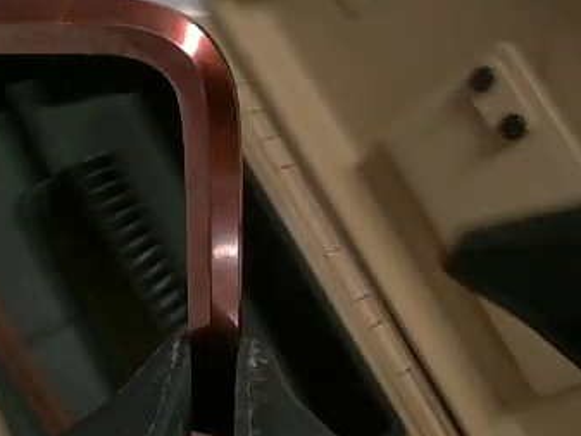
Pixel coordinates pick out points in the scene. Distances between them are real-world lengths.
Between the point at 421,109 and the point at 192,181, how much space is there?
0.258 meters

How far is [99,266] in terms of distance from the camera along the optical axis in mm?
311

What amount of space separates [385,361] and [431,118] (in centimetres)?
13.5

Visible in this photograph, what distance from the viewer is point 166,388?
0.106 metres

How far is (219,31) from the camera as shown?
1.365 ft

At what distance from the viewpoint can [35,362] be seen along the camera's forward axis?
0.303 m

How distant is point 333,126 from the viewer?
0.423 m

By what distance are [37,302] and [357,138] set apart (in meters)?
0.208

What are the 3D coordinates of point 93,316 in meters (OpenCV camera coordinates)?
(-0.095, 0.048, 0.320)

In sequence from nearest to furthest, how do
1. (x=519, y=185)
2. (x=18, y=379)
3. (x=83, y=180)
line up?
(x=18, y=379)
(x=83, y=180)
(x=519, y=185)

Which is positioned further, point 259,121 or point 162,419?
point 259,121

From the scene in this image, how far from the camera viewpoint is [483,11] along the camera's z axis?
345 millimetres

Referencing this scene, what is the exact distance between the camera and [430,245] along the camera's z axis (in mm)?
389

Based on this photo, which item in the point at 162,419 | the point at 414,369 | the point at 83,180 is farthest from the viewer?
the point at 414,369

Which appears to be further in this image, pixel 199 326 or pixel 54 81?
pixel 54 81

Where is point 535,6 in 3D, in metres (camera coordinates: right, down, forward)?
(0.113, -0.097, 0.331)

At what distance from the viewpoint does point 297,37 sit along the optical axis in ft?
1.398

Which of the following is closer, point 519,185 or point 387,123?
point 519,185

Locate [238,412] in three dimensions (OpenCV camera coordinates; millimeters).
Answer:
(-8, 29, 98)

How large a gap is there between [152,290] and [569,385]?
0.725 ft

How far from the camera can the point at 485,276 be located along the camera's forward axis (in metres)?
0.197

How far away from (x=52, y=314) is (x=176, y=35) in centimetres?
23.0

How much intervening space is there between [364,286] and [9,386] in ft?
0.659
